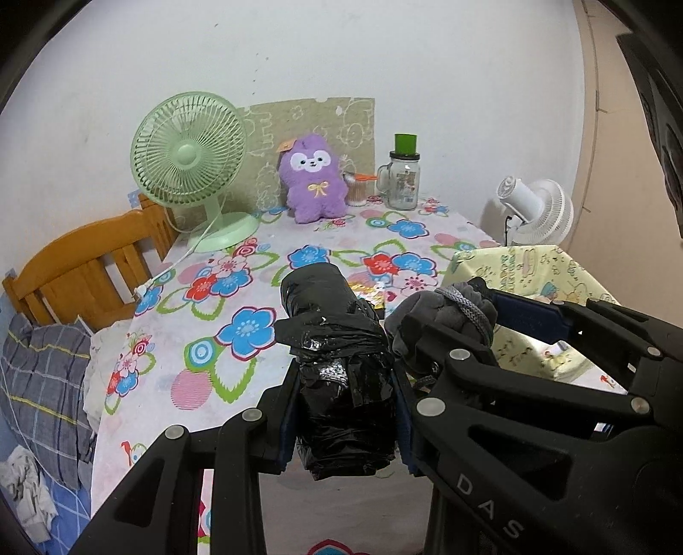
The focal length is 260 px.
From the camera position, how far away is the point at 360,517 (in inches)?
5.95

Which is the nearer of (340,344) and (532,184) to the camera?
(340,344)

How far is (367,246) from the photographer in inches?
18.24

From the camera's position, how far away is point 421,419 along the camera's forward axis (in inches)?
2.11

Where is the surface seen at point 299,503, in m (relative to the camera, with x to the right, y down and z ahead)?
(-0.036, 0.164, 0.161)

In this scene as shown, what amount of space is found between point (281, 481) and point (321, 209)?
50.5 cm

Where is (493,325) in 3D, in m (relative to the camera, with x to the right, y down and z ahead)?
(0.077, 0.014, 0.119)

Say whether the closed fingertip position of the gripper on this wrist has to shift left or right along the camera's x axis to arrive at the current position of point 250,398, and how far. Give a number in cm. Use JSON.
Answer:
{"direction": "left", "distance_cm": 9.4}

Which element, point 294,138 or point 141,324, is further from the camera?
point 294,138

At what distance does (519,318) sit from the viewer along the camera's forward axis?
0.378 ft

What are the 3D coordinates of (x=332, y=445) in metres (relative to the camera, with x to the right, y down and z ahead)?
(-0.004, 0.051, 0.081)

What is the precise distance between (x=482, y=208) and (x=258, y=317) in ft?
2.827

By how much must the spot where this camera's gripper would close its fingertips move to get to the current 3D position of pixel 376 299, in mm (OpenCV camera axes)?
(39, -34, 185)

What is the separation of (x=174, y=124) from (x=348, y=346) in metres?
0.449

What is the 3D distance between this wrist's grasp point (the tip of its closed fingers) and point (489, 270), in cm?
22.5

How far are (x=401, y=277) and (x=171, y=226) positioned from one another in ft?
1.909

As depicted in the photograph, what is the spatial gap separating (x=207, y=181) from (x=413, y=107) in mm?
563

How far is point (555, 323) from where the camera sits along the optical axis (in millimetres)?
94

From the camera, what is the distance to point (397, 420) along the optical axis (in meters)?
0.085

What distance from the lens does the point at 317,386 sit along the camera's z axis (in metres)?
0.091

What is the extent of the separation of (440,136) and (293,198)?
478 millimetres

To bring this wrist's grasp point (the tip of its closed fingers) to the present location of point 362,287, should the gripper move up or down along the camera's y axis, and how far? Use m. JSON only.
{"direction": "up", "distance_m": 0.048}

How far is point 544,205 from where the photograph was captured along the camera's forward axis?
2.054 ft

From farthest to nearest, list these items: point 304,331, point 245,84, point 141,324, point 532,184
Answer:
point 532,184
point 245,84
point 141,324
point 304,331

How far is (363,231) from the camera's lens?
20.13 inches

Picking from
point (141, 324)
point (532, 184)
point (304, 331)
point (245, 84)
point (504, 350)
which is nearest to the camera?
point (304, 331)

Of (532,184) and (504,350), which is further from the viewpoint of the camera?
(532,184)
